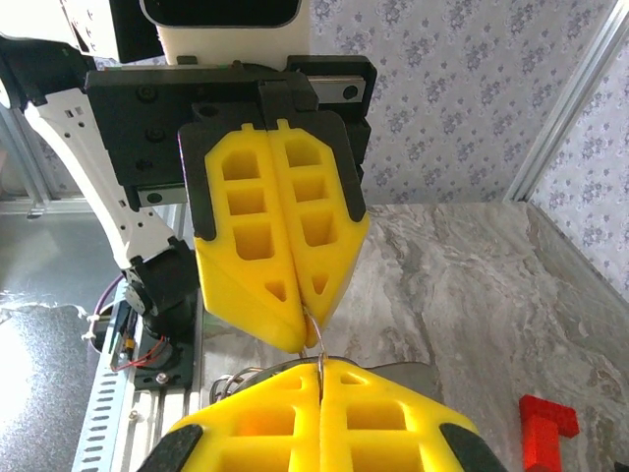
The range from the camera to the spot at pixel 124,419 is 44.9 cm.
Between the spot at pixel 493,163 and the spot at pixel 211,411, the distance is 92.6 cm.
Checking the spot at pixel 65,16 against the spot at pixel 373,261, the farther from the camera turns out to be the spot at pixel 373,261.
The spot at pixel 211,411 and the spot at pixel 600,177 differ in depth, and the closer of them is the spot at pixel 211,411.
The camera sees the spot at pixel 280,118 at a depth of 12.3 cm.
